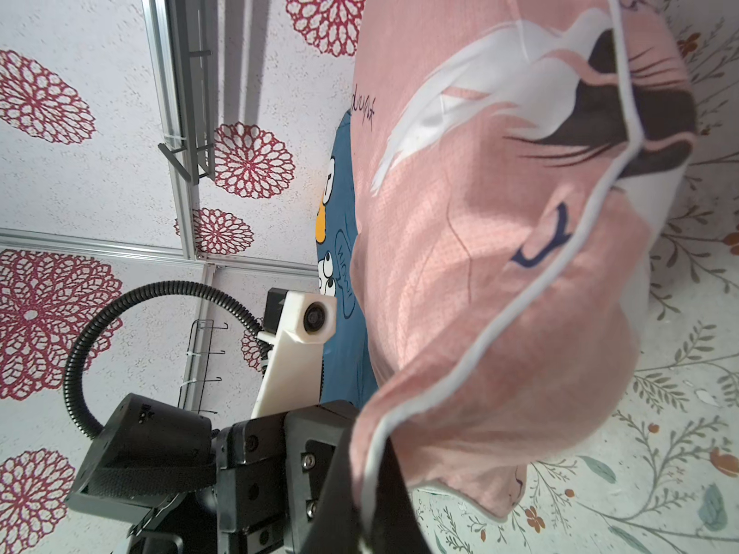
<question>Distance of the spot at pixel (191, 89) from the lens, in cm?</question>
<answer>45.3 cm</answer>
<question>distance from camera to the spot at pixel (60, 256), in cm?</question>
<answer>86.4 cm</answer>
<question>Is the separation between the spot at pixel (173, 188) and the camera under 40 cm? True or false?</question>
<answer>false</answer>
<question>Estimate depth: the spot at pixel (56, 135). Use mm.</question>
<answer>623 mm</answer>
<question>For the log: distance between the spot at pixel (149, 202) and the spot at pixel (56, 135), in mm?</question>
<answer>212 mm</answer>
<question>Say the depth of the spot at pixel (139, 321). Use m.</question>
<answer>0.857 m</answer>
